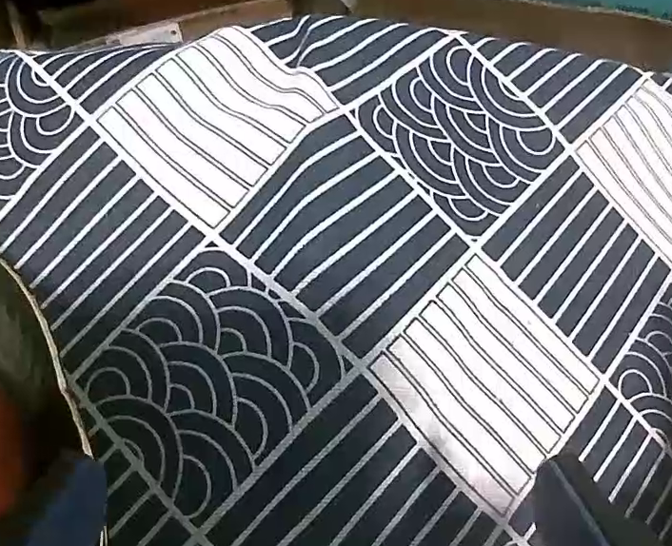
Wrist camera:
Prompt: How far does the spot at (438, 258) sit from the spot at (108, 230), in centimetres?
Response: ~12.2 centimetres

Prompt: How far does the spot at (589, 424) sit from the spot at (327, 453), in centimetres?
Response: ~10.4 centimetres

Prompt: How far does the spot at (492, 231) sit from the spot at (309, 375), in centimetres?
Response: ~9.8 centimetres

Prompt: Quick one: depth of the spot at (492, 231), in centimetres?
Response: ~22.5 centimetres

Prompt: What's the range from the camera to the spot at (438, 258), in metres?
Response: ~0.212 metres

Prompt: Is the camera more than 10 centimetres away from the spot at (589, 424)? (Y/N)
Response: Y

